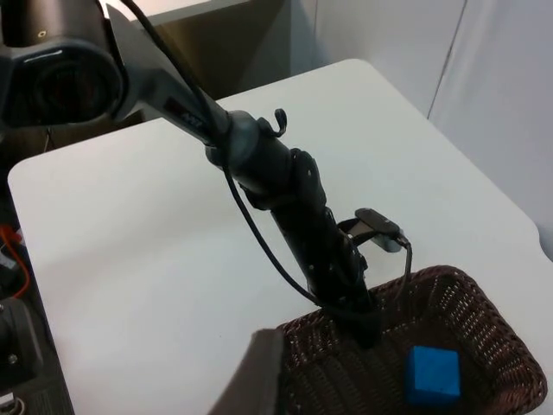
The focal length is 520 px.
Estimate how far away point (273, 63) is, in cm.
145.6
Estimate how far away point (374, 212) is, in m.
0.64
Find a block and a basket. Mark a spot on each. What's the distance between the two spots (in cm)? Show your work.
Block: pixel (432, 374), depth ≈ 59.6 cm
Basket: pixel (484, 303), depth ≈ 65.6 cm
Difference in the image plane ≈ 10.9 cm
Depth difference = 65.6 - 59.6 = 6.0 cm
Distance = √(difference in the image plane² + depth difference²) = √(10.9² + 6.0²) = 12.4 cm
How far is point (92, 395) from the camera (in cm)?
63.3
